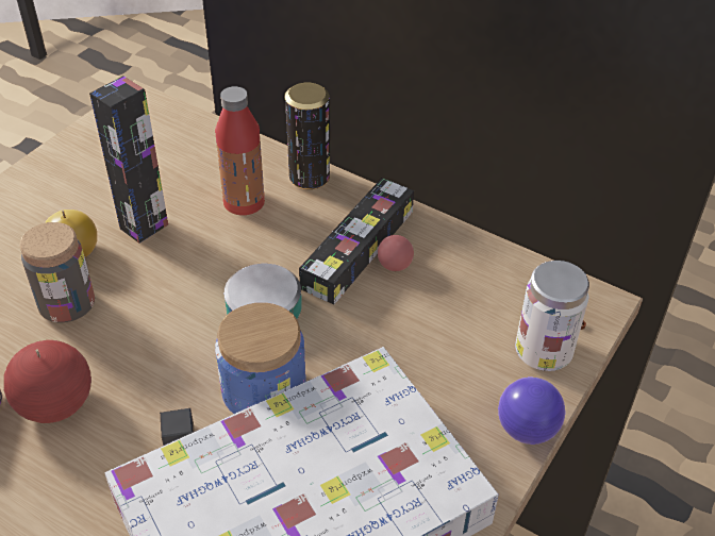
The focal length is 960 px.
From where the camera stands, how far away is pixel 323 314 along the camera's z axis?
1092mm

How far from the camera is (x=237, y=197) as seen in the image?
1184mm

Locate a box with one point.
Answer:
(313,467)

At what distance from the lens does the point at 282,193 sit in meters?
1.236

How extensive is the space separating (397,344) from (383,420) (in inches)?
5.97

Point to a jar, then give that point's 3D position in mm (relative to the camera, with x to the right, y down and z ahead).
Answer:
(259, 354), at (-94, 83, 926)

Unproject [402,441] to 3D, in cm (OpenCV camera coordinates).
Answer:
(4.3, 16.5, 90.9)

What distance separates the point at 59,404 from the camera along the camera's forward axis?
943 millimetres

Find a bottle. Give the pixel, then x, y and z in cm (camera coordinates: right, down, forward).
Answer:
(239,154), at (-13.8, -13.3, 113.7)

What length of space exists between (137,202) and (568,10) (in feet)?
1.829

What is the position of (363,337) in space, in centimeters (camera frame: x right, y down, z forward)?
(0.7, 7.7, 106.8)

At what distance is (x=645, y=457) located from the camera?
2.013 meters

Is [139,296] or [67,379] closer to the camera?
[67,379]

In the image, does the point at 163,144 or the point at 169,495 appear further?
the point at 163,144

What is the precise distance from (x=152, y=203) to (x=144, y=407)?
10.53 inches

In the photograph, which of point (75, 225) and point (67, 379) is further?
point (75, 225)

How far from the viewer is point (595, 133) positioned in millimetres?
1226

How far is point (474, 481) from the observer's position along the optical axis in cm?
88.0

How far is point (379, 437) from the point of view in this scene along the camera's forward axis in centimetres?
91.2

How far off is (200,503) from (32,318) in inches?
13.73
